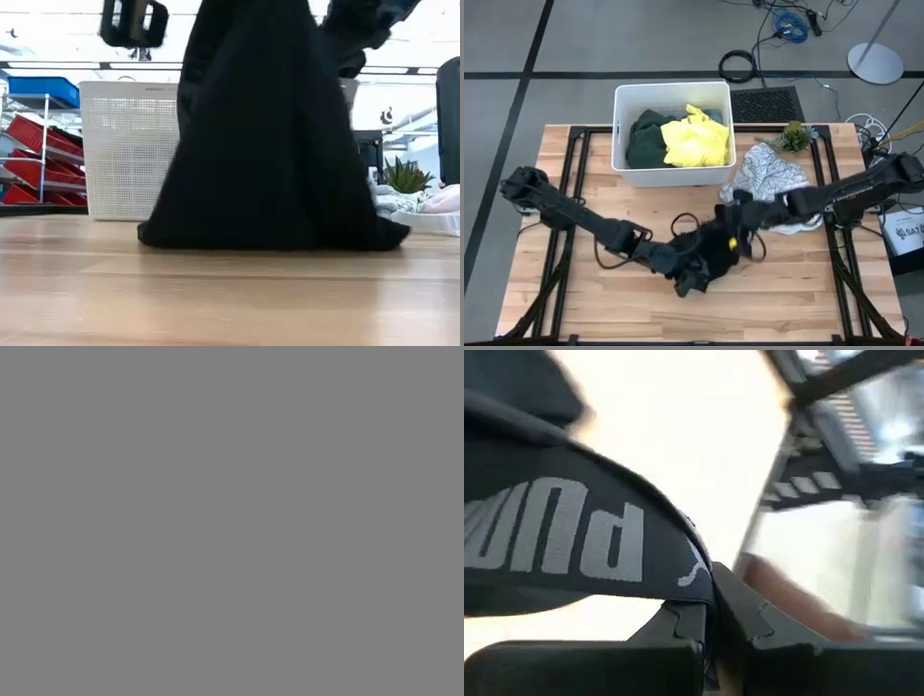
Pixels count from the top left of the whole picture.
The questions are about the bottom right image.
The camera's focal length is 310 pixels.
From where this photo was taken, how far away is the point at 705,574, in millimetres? Approximately 92 millimetres.
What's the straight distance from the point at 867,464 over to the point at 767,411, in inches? I'd say 11.2 inches.
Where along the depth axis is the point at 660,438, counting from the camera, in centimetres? Roughly 32.2 centimetres.
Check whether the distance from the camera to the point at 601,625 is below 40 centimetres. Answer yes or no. yes
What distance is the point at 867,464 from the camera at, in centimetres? The depth is 62.9 centimetres.
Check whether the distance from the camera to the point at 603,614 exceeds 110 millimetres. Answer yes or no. yes
